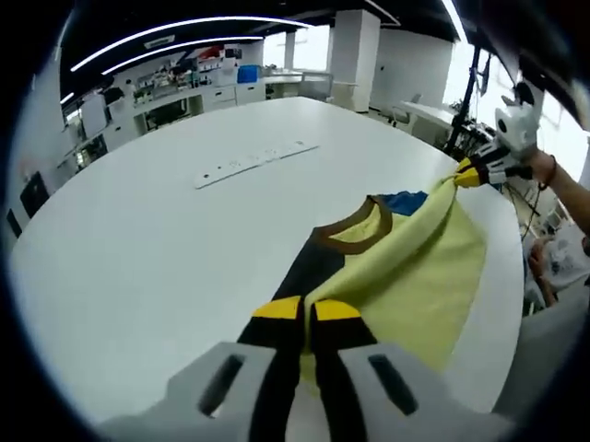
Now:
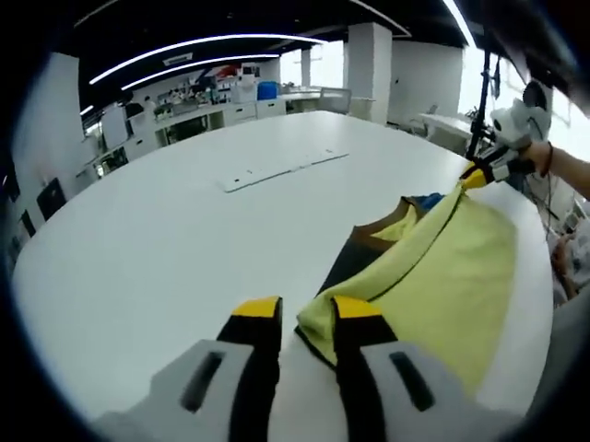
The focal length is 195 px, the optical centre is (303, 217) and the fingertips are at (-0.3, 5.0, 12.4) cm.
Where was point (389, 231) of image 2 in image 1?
[350, 232]
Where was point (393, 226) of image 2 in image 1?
[355, 226]
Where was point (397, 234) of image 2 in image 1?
[359, 235]
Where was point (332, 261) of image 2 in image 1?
[291, 262]
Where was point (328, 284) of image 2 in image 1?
[287, 285]
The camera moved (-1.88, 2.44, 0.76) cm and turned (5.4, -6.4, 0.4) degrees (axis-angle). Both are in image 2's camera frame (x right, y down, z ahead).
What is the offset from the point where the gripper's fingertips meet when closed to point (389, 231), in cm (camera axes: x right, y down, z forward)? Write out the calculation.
Same point in image 1: (350, 232)
Lens distortion: small
With the camera's turn undone = (350, 232) rotated by (-5.4, 6.4, -0.4) degrees = (375, 251)
Shift in y = 251 - 231 = 20 px
Pixels from centre = 251 - 217 = 34 px
Depth = (focal length * move down - pixels from centre * move ahead) / shift = (195 * 2.44 - 34 * 0.76) / 20 = (475.8 - 25.84) / 20 = 449.96 / 20 = 22.5 cm
Right of the camera ~ 10.6 cm
Down from the camera ~ 1.8 cm
Offset = (right, down, depth) - fingertips = (10.6, 1.8, 22.5) - (-0.3, 5.0, 12.4) = (10.9, -3.2, 10.1) cm
If I closed now, would that point be between the fingertips? no
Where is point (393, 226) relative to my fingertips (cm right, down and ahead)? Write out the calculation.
Same point in image 1: (355, 226)
Lens distortion: small
With the camera's turn undone = (355, 226) rotated by (-5.4, 6.4, -0.4) degrees = (380, 245)
Shift in y = 245 - 226 = 19 px
Pixels from centre = 245 - 217 = 28 px
Depth = (focal length * move down - pixels from centre * move ahead) / shift = (195 * 2.44 - 28 * 0.76) / 19 = (475.8 - 21.28) / 19 = 454.52 / 19 = 23.9 cm
Right of the camera ~ 11.8 cm
Down from the camera ~ 1.1 cm
Offset = (right, down, depth) - fingertips = (11.8, 1.1, 23.9) - (-0.3, 5.0, 12.4) = (12.1, -3.9, 11.5) cm
If I closed now, would that point be between the fingertips? no
